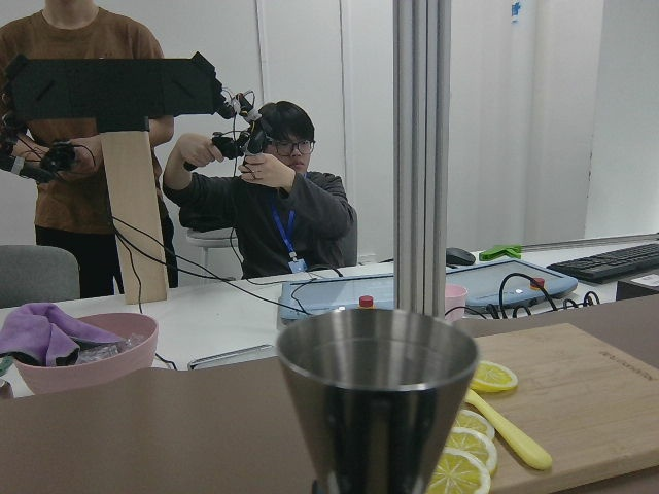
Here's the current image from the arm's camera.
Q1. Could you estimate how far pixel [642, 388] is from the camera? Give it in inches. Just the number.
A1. 18.7

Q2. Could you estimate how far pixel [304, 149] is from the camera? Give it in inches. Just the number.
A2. 59.5

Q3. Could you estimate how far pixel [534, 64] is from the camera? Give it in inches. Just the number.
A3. 92.9

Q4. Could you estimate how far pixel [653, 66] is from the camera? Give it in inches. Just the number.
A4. 84.4

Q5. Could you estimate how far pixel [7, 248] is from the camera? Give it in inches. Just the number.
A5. 45.5

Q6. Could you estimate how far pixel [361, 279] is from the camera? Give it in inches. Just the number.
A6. 44.6

